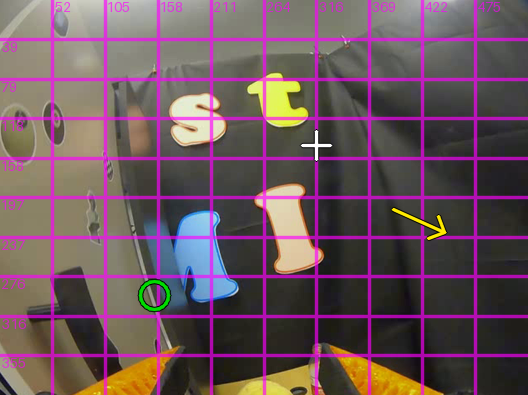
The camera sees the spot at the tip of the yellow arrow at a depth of 67.4 cm.
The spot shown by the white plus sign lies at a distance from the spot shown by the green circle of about 71.7 cm.
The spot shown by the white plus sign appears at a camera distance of 88.5 cm.
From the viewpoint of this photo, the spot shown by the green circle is 37.7 cm away.
